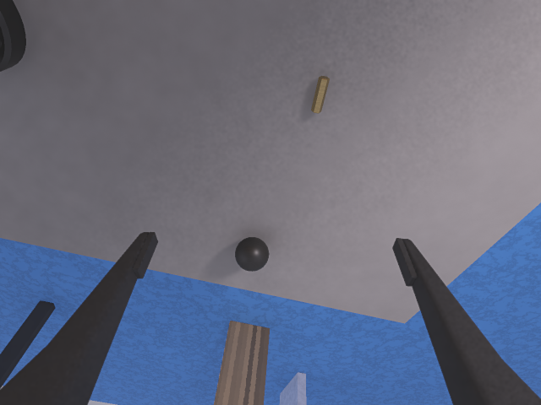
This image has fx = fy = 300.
What's the distance to the ball seen at (252, 254) from the camera position?
[A] 0.4 m
[B] 0.7 m
[C] 0.1 m
[D] 0.2 m
Answer: A
Need to know if the spot at (227, 350) is further from the camera than the spot at (459, 290).
[A] No
[B] Yes
Answer: B
Tell me how far into the scene the spot at (351, 331) sits, measured from the camera.
[A] 2.1 m
[B] 4.2 m
Answer: A
